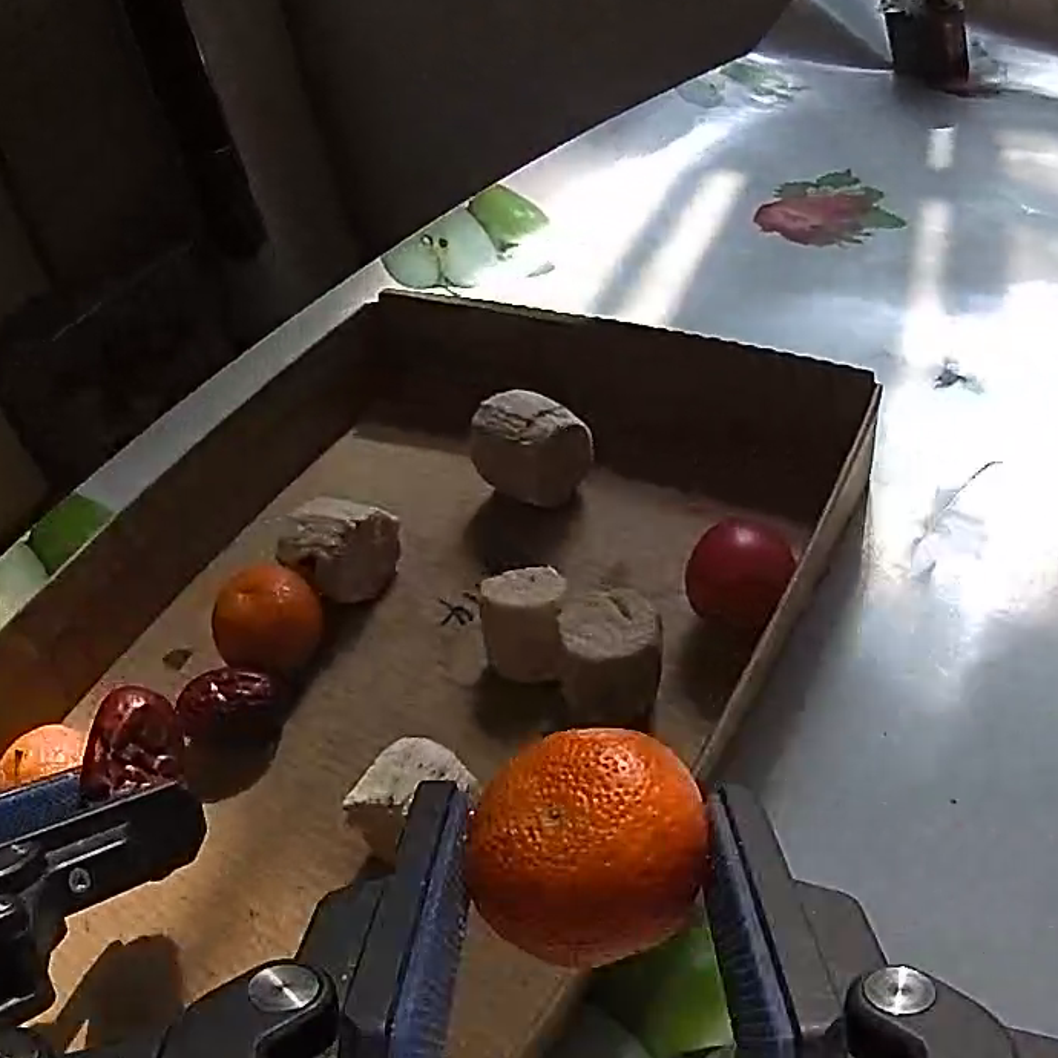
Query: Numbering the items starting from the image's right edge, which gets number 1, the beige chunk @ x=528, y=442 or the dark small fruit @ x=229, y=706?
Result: the beige chunk
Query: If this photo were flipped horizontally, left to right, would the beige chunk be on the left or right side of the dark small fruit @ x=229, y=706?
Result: left
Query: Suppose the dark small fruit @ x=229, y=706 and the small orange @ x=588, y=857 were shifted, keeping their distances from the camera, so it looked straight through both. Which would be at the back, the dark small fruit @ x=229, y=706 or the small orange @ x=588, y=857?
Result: the dark small fruit
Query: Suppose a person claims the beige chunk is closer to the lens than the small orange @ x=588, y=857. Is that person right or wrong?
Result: wrong
